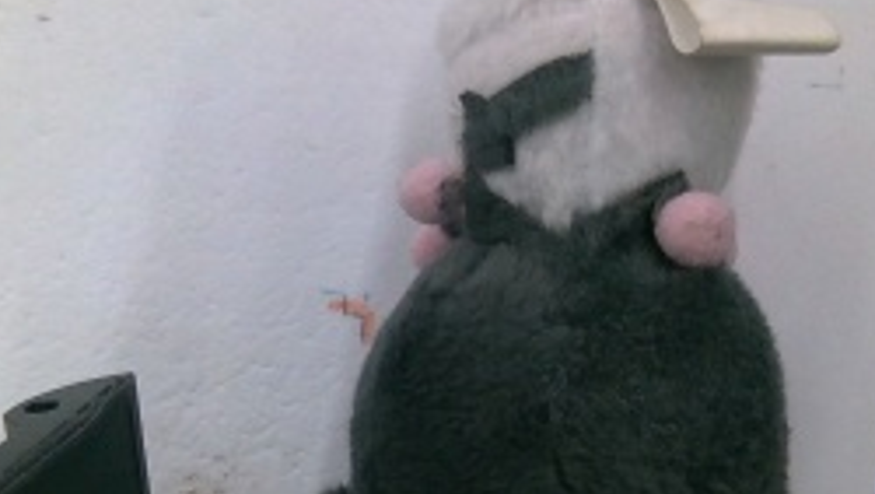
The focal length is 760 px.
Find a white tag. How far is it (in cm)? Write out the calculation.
Pixel: (740, 15)
Endpoints: (664, 15), (836, 50)
Size in pixels = √((836 − 664)² + (50 − 15)²) = 176 px
Physical size ≈ 2.2 cm
Depth = focal length × physical size ÷ size in pixels = 760 × 2.2 ÷ 176 = 9.5 cm
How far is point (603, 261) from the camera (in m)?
0.10
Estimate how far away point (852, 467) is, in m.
0.14
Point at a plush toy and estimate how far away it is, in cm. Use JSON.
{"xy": [568, 453], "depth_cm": 9.3}
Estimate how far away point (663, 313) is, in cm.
9.4
